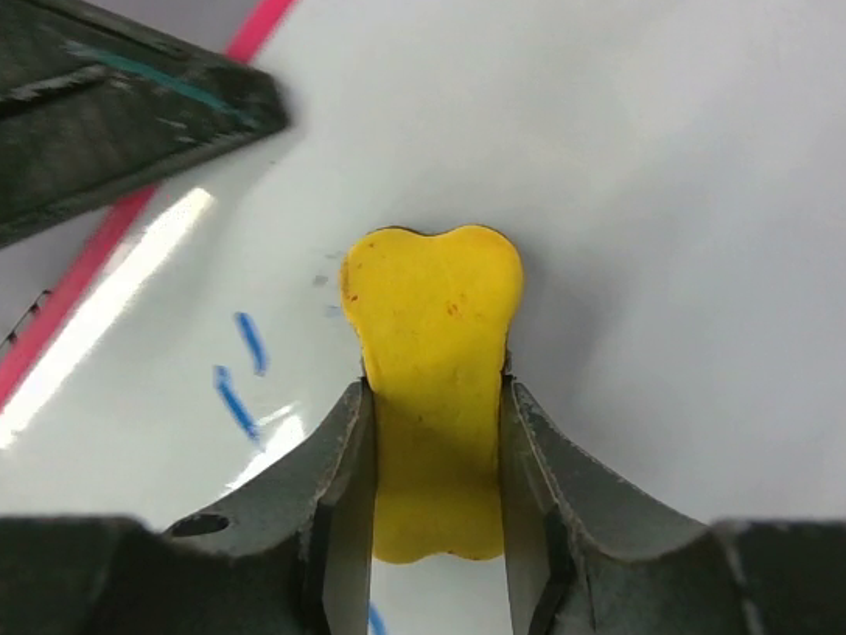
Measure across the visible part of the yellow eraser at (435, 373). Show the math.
True size ≈ 6.5 cm
Edge pixels: (430, 237), (442, 551)
Size in the image = √((442 - 430)² + (551 - 237)²) = 314 px
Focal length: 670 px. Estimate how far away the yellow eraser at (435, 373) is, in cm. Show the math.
Distance from the camera = focal length × true size / size in the image = 670 × 6.5 / 314 = 13.9 cm
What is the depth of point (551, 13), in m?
0.146
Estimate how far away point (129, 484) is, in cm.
15.2
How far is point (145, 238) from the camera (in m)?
0.146
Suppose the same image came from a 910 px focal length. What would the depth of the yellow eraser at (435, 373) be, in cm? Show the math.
Distance from the camera = focal length × true size / size in the image = 910 × 6.5 / 314 = 18.8 cm
